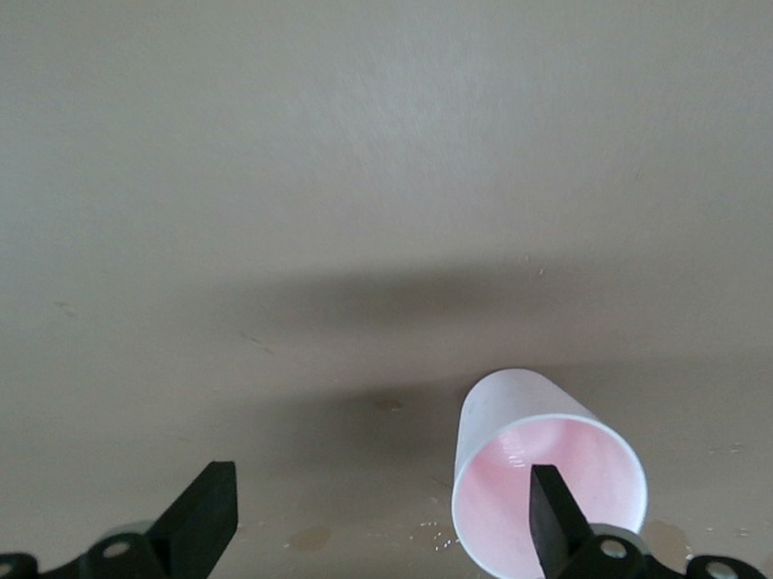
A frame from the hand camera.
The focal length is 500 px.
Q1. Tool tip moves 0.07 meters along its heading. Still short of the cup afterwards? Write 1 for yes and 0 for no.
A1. 0

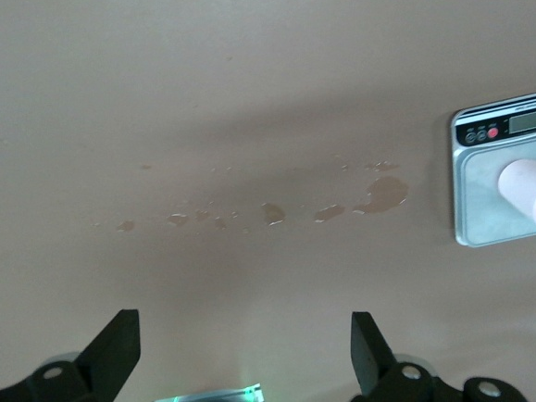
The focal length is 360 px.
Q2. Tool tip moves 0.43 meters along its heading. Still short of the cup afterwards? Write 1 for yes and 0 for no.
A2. 0

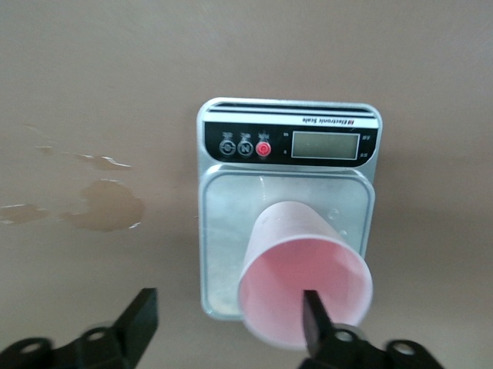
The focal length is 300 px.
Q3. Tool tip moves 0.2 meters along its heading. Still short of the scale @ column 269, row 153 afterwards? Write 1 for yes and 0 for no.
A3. 0

